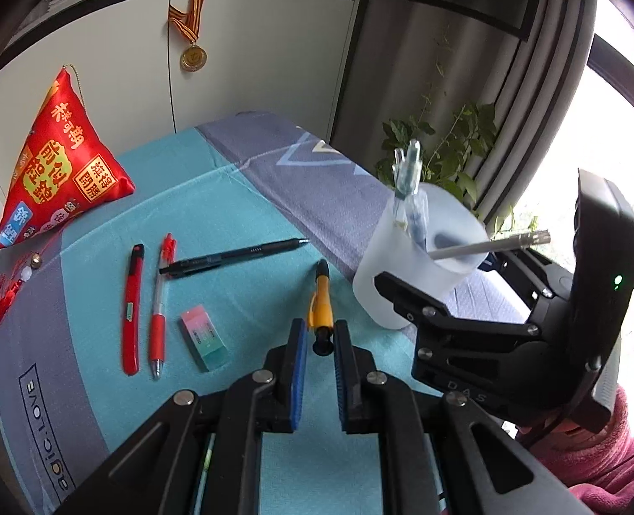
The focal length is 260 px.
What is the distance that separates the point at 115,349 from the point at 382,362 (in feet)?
0.71

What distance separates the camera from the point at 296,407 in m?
0.07

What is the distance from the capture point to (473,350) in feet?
0.36

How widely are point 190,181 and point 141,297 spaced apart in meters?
0.16

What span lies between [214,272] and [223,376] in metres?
0.09

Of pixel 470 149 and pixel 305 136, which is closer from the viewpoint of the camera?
pixel 305 136

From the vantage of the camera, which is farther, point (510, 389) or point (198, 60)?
point (198, 60)

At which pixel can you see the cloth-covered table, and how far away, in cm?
(246, 189), 28.2 cm

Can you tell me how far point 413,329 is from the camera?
202 mm

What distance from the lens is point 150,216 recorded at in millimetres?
238

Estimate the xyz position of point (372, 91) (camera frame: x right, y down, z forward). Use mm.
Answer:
(179, -548, 704)

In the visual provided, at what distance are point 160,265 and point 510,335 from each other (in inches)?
10.23

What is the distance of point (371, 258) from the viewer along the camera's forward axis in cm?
17.5

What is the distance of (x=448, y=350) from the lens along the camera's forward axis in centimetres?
10.4

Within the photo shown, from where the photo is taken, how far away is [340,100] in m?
0.81

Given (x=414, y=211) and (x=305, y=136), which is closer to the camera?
(x=414, y=211)

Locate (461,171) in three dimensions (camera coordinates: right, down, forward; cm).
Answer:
(37.9, -22.9, 57.4)

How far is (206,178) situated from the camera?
28.5 cm
